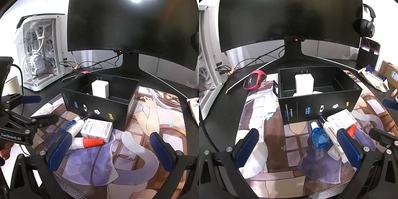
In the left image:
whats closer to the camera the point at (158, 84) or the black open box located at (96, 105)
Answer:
the black open box located at (96, 105)
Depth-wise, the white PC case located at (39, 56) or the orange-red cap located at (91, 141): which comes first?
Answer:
the orange-red cap
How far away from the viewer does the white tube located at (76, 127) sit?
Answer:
7.0 in
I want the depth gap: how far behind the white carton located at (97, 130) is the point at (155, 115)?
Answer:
1.6 in
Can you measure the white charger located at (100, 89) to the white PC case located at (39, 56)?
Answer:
16.4 in
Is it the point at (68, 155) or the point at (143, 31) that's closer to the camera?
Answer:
the point at (68, 155)
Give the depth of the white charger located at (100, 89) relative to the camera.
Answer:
10.6 in
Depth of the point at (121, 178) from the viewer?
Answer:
4.2 in
